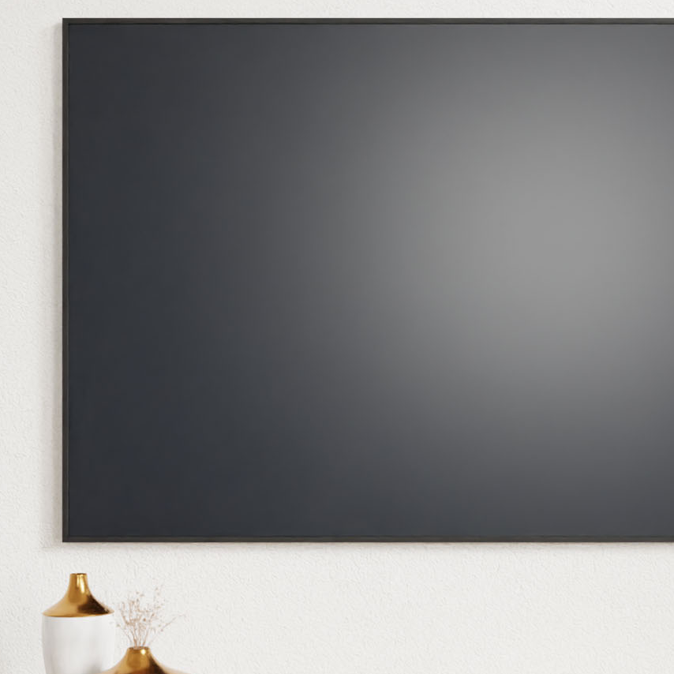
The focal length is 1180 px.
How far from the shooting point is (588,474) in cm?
197

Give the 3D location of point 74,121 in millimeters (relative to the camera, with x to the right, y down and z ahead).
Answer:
(-437, -360, 2135)

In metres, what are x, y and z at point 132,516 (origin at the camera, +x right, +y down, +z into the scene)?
(-0.35, 0.31, 2.07)

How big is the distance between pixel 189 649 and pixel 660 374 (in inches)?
37.0

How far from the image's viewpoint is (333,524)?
202 centimetres

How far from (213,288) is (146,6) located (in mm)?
497

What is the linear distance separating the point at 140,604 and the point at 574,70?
1.18 meters

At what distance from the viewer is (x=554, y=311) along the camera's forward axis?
2014 mm

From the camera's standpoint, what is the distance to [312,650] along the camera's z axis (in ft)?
6.64

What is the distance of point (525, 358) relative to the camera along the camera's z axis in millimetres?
2010

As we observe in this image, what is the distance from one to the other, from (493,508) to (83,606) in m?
0.68

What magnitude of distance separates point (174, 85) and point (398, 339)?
0.58 m

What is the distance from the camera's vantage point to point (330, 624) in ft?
6.65

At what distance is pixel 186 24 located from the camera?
213cm

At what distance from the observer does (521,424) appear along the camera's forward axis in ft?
6.56

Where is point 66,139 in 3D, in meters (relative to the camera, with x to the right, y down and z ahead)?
(-0.45, -0.33, 2.13)

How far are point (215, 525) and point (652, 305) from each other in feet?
2.75

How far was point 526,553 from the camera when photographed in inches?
78.5
